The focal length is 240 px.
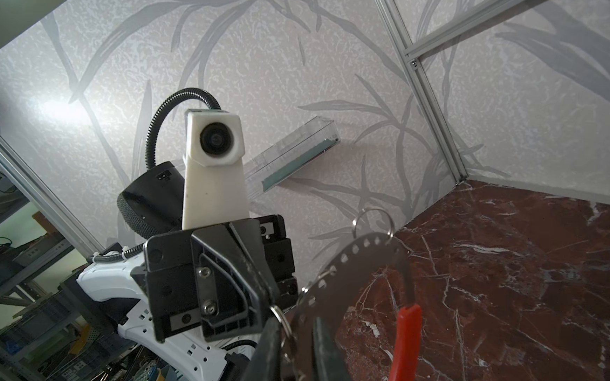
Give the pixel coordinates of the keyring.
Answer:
(391, 223)

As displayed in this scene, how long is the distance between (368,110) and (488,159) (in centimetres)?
35.1

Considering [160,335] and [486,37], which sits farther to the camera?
[486,37]

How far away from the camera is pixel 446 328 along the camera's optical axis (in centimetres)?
42.8

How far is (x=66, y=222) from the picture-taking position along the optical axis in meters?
0.598

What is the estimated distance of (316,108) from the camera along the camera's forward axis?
27.30 inches

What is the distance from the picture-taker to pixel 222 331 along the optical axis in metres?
0.134

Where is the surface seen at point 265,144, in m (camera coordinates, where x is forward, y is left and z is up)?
(0.685, 0.117, 0.125)

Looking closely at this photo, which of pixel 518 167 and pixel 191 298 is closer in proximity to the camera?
pixel 191 298

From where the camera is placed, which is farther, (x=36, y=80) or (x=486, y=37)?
(x=36, y=80)

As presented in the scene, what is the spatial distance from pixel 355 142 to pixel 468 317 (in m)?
0.481

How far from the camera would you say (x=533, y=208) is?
530 mm

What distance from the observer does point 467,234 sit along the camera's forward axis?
0.575 meters

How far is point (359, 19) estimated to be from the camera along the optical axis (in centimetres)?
67.1

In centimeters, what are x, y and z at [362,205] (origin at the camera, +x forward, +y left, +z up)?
(77.8, -18.3, -4.6)

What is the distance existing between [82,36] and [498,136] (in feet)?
3.446

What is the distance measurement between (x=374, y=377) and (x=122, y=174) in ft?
2.437

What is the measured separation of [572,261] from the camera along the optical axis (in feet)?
1.350
